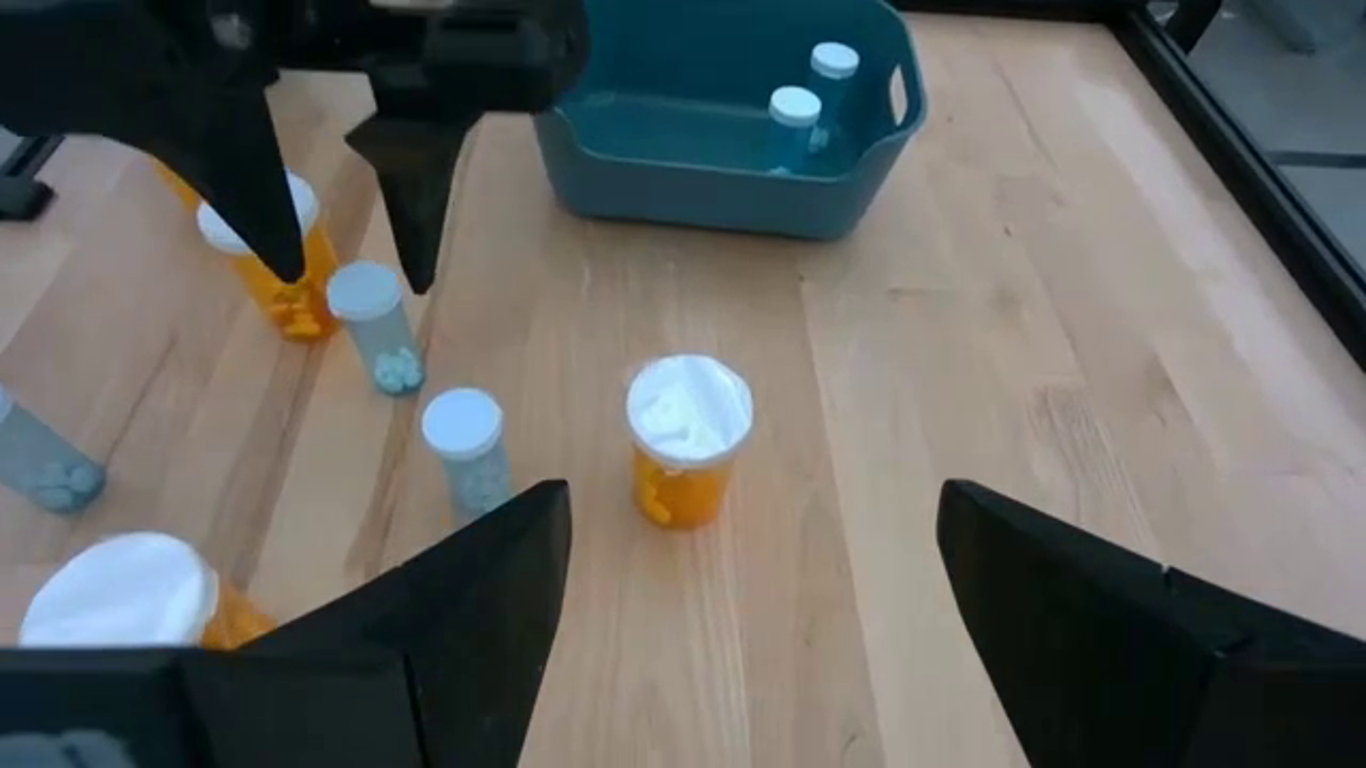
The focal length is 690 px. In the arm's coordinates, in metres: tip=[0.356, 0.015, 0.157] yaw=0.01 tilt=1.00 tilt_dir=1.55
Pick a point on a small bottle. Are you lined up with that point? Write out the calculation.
Small bottle: pixel (363, 286)
Going straight down, the gripper lands at: (691, 721)
Offset right in the picture ≈ -0.132 m
Offset up in the picture ≈ 0.141 m
Picture right, in the arm's axes = (cos(yaw), sin(yaw)) = (cos(0.01), sin(0.01)) = (1.000, 0.010)
Picture up, in the arm's axes = (-sin(yaw), cos(yaw)) = (-0.010, 1.000)
Move = offset right × picture right + offset up × picture up = -0.132 × (1.000, 0.010) + 0.141 × (-0.010, 1.000) = (-0.133, 0.140) m
Target = tip + move = (0.356, 0.015) + (-0.133, 0.140) = (0.223, 0.155) m
Distance to move = √((-0.133)² + 0.140²) = 0.193 m
Lined up (within 0.02 m)? 0.193 ≥ 0.02, so no
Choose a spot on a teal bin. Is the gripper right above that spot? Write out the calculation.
Teal bin: pixel (652, 137)
Going straight down, the gripper lands at: (691, 721)
Offset right in the picture ≈ -0.025 m
Offset up in the picture ≈ 0.333 m
Picture right, in the arm's axes = (cos(yaw), sin(yaw)) = (cos(0.01), sin(0.01)) = (1.000, 0.010)
Picture up, in the arm's axes = (-sin(yaw), cos(yaw)) = (-0.010, 1.000)
Move = offset right × picture right + offset up × picture up = -0.025 × (1.000, 0.010) + 0.333 × (-0.010, 1.000) = (-0.028, 0.333) m
Target = tip + move = (0.356, 0.015) + (-0.028, 0.333) = (0.328, 0.348) m
Distance to move = √((-0.028)² + 0.333²) = 0.334 m
Lined up (within 0.02 m)? 0.334 ≥ 0.02, so no
